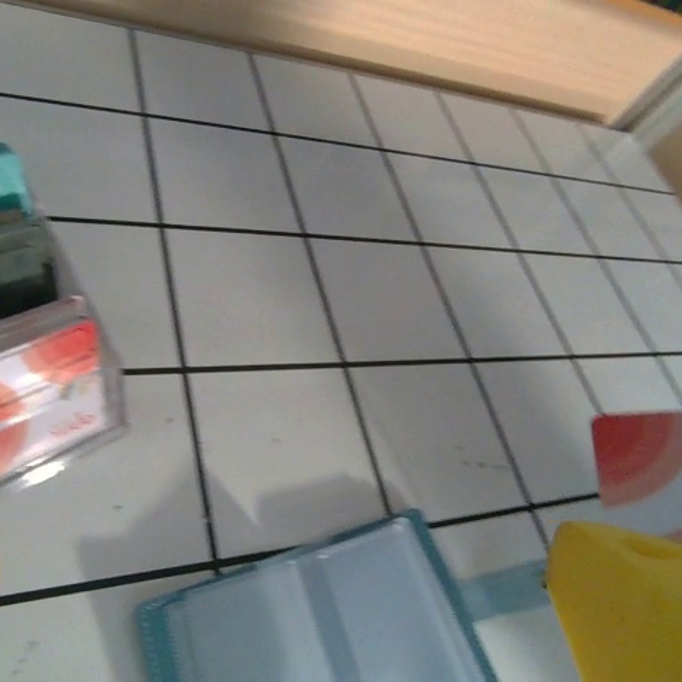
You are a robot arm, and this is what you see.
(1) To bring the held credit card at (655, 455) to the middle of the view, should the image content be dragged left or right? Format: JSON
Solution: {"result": "left"}
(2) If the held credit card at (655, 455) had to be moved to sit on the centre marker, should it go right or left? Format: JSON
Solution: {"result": "left"}
